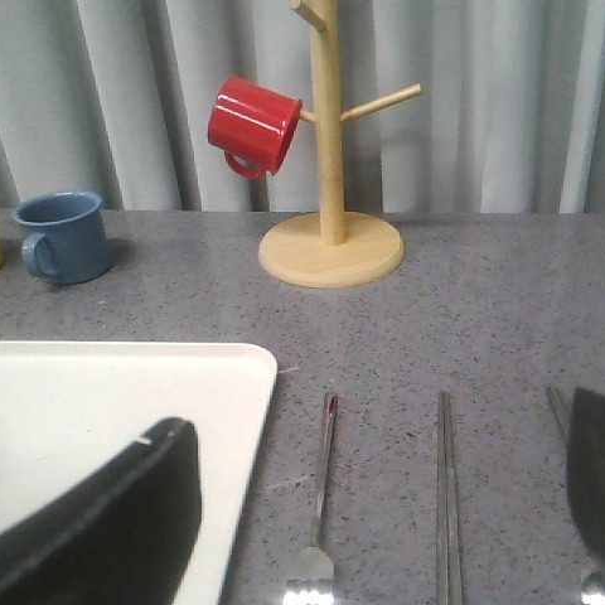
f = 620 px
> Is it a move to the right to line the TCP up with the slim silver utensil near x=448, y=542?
Yes
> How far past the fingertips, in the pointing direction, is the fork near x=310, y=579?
Roughly 15.9 centimetres
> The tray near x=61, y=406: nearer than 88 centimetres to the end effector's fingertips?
Yes
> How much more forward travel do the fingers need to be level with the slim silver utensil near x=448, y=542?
Roughly 18.1 centimetres
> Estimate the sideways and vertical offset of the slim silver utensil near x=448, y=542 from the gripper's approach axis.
3.6 centimetres right / 18.6 centimetres down
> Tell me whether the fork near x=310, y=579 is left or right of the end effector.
Left
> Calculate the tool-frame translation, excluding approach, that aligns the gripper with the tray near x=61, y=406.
22.9 centimetres left / 16.4 centimetres down
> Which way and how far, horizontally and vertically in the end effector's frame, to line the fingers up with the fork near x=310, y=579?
3.9 centimetres left / 19.1 centimetres down
